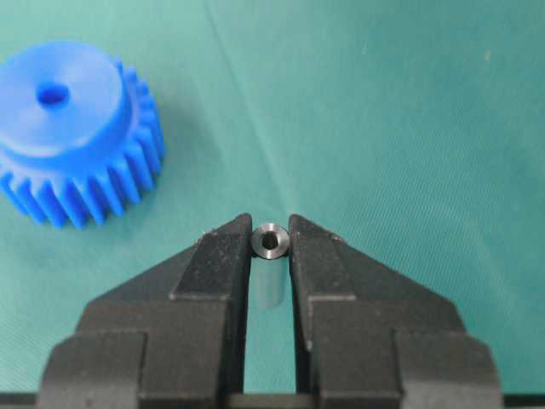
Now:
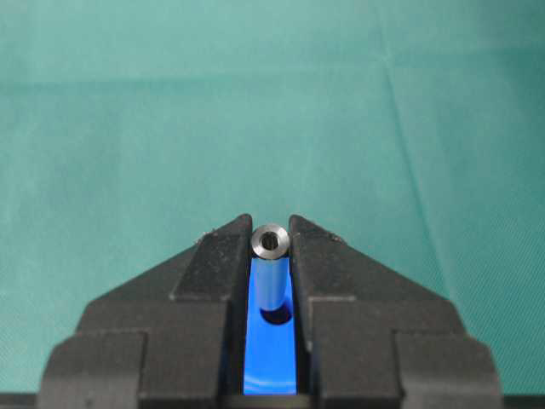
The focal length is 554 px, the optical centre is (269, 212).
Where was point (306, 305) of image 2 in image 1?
on the gripper
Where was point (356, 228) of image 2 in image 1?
[158, 62]
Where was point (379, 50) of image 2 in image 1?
out of view
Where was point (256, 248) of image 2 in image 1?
moved
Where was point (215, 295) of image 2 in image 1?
on the gripper
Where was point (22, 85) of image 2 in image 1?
out of view
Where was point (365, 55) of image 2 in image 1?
out of view
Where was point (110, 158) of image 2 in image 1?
out of view
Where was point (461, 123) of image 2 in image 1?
out of view
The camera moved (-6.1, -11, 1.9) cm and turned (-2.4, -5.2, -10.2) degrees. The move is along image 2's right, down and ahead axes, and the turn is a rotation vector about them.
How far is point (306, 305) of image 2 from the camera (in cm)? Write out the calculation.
Match in image 1: it moves with the camera, so can't triangulate
Depth by eye ≈ 10.2 cm
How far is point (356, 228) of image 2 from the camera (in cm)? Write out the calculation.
Match in image 1: (158, 62)
Lens distortion: small
With the camera's turn undone = (158, 62) rotated by (2.4, 5.2, 10.2) degrees = (238, 26)
Parallax in y = 26 - 228 = -202 px
Pixels from centre = 26 - 212 = -186 px
Depth = (focal length * move down - pixels from centre * move ahead) / parallax = (554 * (-11) - (-186) * 1.9) / (-202) = (-6094 - (-353.4)) / (-202) = -5740.6 / (-202) = 28.4 cm
